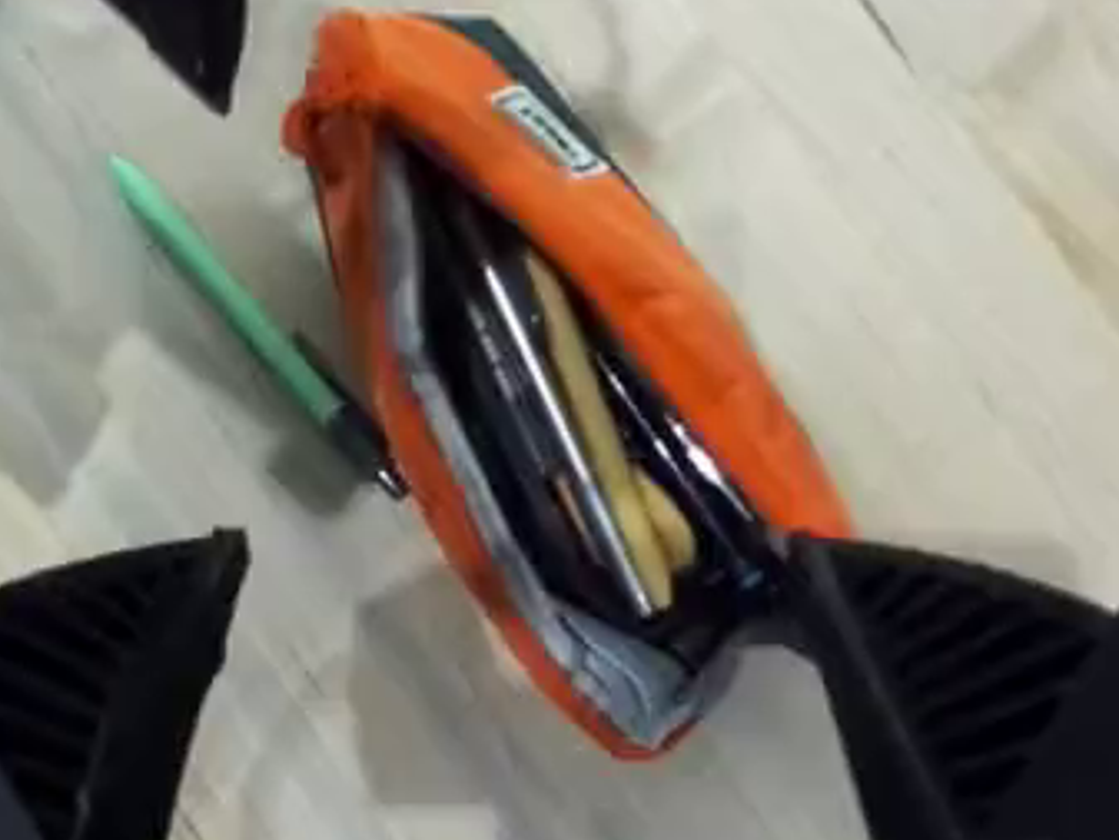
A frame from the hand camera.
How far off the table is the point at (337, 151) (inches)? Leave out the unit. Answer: 2.0
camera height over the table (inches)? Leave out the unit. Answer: 15.5
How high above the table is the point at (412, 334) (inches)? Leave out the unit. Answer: 2.8
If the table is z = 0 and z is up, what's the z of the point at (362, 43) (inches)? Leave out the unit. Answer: 2.7
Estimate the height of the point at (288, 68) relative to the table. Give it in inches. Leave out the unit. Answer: 0.0
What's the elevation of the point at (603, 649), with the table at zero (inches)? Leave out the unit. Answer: 1.9
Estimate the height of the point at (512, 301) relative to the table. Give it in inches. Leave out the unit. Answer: 1.6
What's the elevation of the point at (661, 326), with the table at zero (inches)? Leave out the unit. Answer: 3.5
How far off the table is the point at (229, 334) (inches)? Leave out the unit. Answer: 0.0
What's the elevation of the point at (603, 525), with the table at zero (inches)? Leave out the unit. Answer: 1.4
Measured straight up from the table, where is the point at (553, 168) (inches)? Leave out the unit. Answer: 2.6
